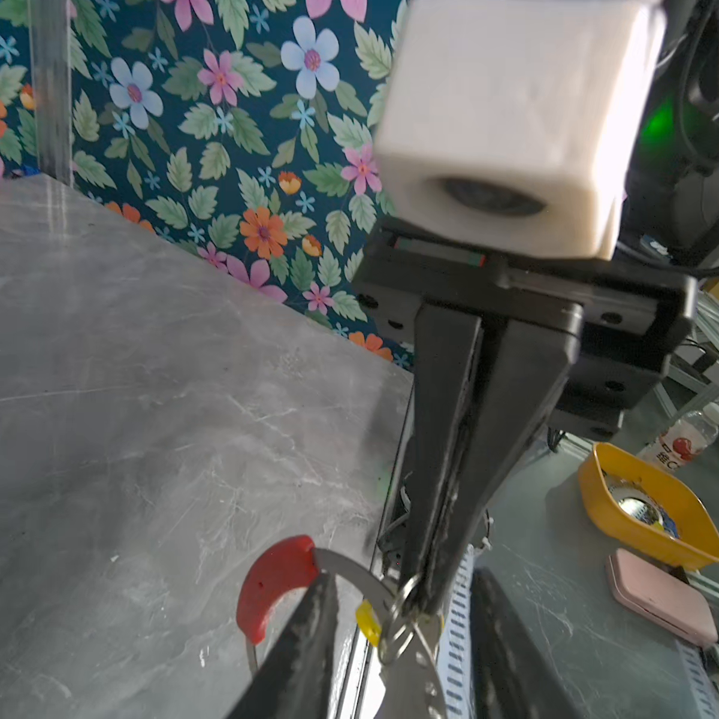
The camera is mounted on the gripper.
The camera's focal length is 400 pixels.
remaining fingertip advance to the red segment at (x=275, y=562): 4.7cm.
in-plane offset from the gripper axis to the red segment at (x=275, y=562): 4.9cm to the left / 4.7cm down.
